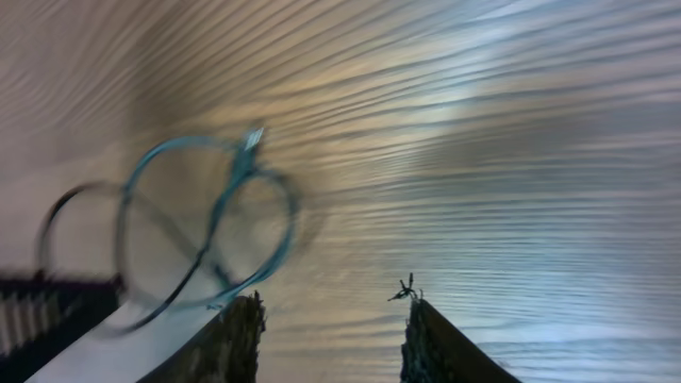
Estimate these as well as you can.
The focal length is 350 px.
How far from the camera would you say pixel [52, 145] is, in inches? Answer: 14.7 in from the camera.
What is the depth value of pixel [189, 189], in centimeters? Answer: Depth: 28.9 cm.
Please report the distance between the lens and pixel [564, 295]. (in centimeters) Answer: Close to 17.9 cm.
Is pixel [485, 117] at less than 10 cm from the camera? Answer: no
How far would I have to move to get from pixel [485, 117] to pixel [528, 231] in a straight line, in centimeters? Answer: About 6.3 cm.
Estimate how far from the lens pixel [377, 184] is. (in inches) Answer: Estimated at 8.2 in.
